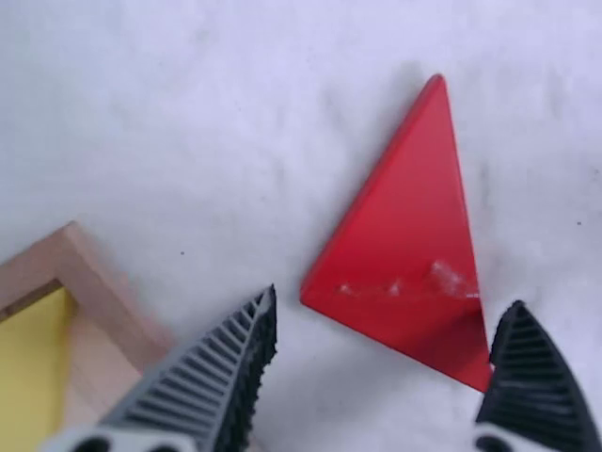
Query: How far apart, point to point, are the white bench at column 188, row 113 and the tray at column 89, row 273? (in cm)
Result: I get 5.0 cm.
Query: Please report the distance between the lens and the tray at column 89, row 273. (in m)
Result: Approximately 0.113 m.
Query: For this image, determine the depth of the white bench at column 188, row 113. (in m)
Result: Somewhere near 0.110 m.
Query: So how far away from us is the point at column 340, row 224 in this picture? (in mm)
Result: Somewhere near 119 mm.
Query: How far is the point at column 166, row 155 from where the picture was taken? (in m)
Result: 0.112 m, roughly.
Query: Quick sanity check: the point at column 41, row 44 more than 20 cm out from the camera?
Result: No
